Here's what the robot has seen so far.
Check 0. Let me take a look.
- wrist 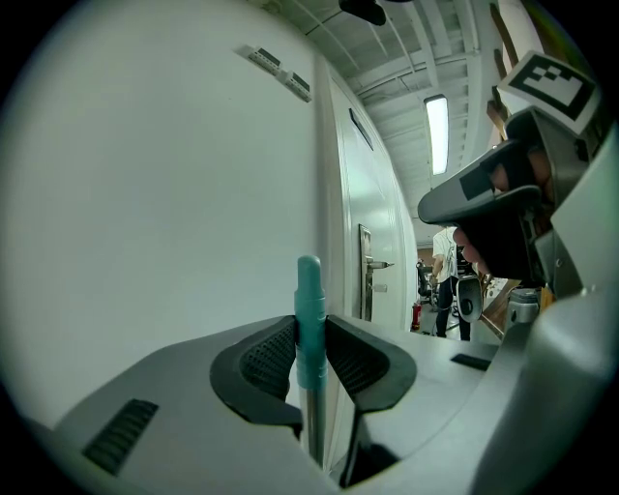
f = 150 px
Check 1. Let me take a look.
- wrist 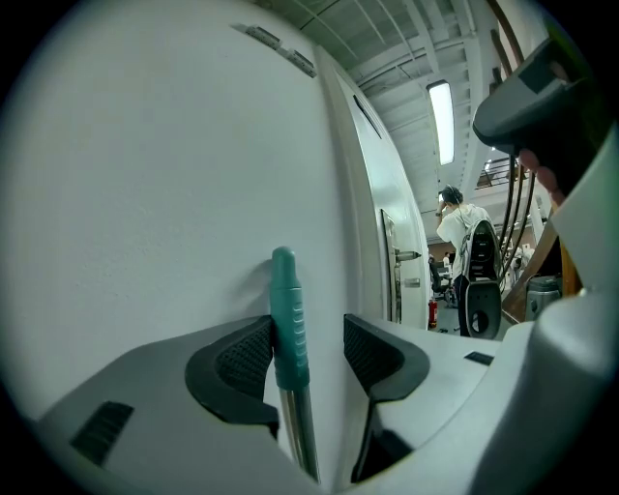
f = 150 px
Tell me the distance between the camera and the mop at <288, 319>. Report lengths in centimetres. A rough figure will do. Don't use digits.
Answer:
nine centimetres
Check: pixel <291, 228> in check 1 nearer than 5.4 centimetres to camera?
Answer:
nope
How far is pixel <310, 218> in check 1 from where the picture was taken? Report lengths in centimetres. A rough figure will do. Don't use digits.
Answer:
fifteen centimetres
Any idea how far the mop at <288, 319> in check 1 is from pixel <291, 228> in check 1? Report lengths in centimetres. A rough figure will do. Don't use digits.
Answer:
eight centimetres
